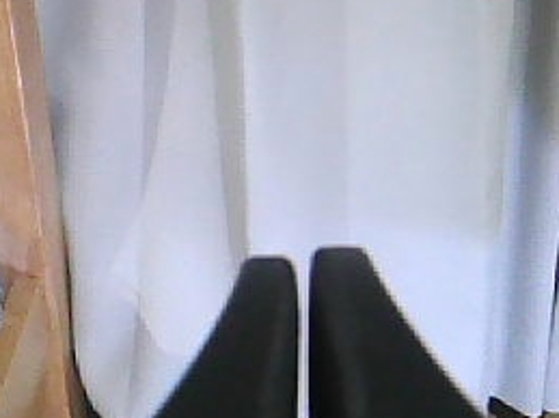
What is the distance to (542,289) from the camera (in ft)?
3.919

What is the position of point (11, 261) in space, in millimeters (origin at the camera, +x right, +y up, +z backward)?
(-227, -44, -934)

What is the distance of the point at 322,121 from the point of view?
93.6 cm

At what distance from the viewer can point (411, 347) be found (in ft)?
0.323

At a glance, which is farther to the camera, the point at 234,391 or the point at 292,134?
the point at 292,134

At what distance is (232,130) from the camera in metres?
0.915

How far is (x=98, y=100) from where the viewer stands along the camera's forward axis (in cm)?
94.6

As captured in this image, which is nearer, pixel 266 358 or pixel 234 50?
pixel 266 358

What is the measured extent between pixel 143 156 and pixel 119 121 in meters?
0.040

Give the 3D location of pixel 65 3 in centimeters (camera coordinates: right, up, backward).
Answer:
(-18.3, 17.5, -90.7)

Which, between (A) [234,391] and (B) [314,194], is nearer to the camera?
(A) [234,391]

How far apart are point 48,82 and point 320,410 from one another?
86.0 cm

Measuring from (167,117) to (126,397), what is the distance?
0.267m

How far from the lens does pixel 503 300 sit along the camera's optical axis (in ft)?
3.971

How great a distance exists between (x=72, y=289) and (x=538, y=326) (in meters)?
0.529

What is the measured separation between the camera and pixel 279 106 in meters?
0.905

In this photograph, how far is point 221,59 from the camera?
894mm

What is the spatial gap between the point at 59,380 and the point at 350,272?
0.938 meters

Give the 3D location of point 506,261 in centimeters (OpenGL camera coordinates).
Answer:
(24.6, -5.7, -117.6)

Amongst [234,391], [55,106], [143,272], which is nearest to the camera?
[234,391]

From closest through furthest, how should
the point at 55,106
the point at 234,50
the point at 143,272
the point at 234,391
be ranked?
the point at 234,391 < the point at 234,50 < the point at 55,106 < the point at 143,272

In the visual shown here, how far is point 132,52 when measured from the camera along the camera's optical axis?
936mm

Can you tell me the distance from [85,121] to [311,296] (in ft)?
2.833
